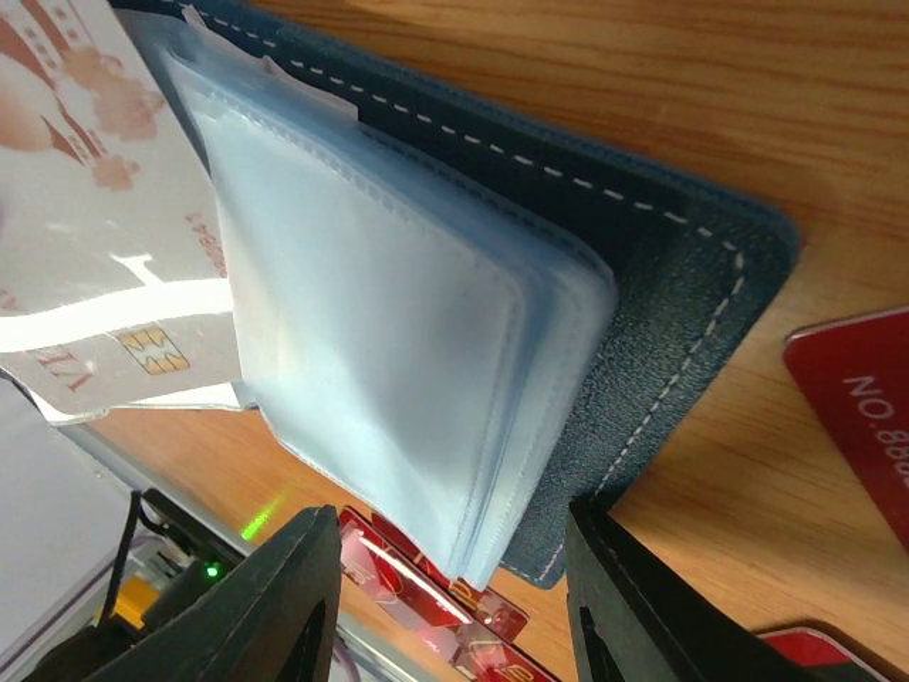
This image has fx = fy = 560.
From the camera's view, which of right or left makes the statement 'the red VIP card at pixel (487, 607) lies to the ___ of the red credit card at pixel (847, 365)' true?
left
If we want the red VIP card at pixel (487, 607) and the wallet less likely to touch, which way should the wallet be nudged sideways in the picture, left or right?
right
If you guide a person facing the camera toward the wallet by clock directions, with 12 straight ahead, is it closer to 9 o'clock or 3 o'clock?
9 o'clock
